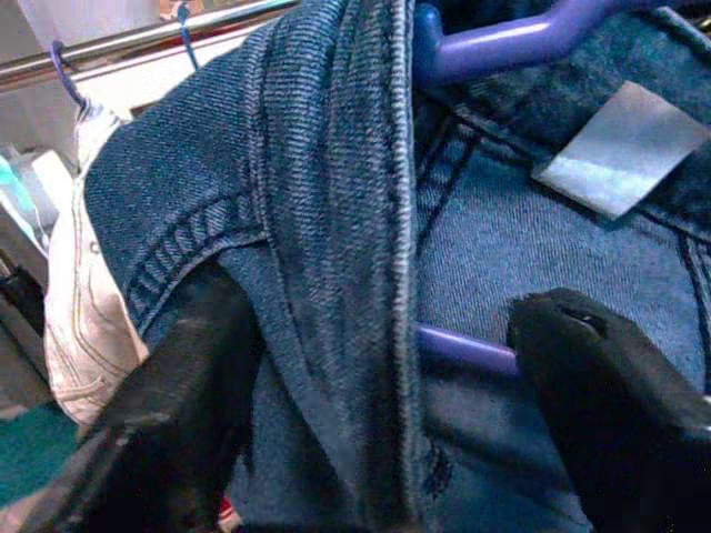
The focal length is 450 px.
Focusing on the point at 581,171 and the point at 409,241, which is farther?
the point at 581,171

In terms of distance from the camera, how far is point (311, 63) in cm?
7.9

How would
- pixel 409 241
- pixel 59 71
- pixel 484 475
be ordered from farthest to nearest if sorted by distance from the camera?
1. pixel 59 71
2. pixel 484 475
3. pixel 409 241

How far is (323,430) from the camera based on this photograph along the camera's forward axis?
0.088m

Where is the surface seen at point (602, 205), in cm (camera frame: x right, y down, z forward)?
(6.1, -1.5, 11.3)

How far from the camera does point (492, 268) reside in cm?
11.3

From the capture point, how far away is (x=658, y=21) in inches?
4.10

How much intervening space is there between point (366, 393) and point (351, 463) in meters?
0.014

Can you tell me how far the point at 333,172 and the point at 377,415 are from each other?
0.044 m

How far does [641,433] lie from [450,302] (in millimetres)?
53

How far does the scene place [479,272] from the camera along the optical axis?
4.44 inches

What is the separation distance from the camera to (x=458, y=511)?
104 millimetres

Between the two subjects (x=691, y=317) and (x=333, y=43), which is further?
(x=691, y=317)

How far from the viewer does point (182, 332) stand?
7.3cm

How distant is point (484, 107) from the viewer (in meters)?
0.113

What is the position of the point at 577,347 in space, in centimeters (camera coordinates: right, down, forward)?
(3.7, 1.4, 7.6)

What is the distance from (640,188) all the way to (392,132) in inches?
2.90

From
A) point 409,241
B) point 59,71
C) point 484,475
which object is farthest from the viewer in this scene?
point 59,71

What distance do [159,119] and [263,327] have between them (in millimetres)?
54

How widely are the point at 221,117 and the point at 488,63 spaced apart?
0.054 meters

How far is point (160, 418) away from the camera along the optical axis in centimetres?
5.9

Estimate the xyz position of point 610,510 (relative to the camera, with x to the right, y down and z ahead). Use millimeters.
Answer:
(38, 37, 69)

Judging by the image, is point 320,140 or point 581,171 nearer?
point 320,140
